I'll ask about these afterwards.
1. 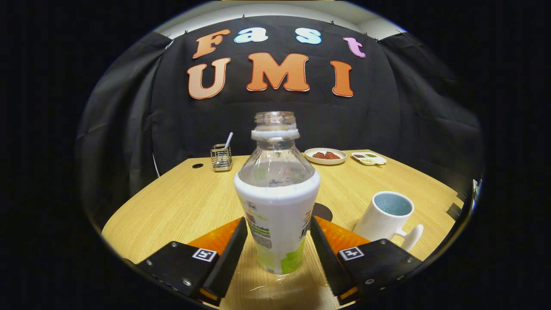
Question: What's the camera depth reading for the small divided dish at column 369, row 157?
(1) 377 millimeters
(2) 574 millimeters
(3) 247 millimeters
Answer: 2

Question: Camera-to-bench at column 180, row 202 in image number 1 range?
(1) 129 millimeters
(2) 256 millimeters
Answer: 2

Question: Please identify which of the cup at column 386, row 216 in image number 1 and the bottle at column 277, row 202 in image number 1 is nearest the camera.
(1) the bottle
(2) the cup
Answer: 1

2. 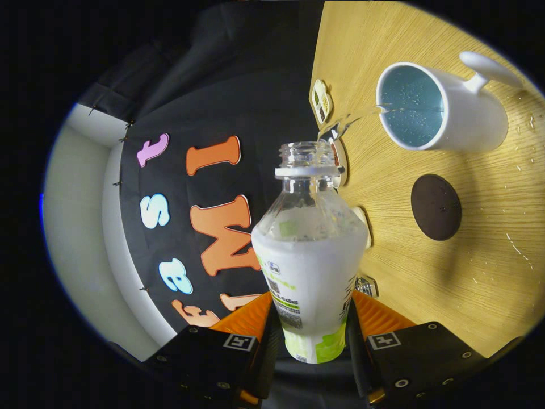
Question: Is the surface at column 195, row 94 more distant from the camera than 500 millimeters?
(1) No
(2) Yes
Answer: 2

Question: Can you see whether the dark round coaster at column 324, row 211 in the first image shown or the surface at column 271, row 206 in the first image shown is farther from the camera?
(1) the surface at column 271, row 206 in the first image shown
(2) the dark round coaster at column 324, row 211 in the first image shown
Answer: 2

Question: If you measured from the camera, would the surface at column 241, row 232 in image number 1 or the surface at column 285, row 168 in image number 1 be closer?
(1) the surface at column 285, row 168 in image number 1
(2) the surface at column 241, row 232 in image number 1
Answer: 1

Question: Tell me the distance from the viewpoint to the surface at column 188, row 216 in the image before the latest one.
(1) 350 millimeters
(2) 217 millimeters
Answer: 2

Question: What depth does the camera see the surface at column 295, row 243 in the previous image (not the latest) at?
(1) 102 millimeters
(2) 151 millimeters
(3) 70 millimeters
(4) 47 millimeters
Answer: 1

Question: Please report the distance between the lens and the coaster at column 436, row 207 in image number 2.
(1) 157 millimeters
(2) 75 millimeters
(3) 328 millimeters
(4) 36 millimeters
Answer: 1

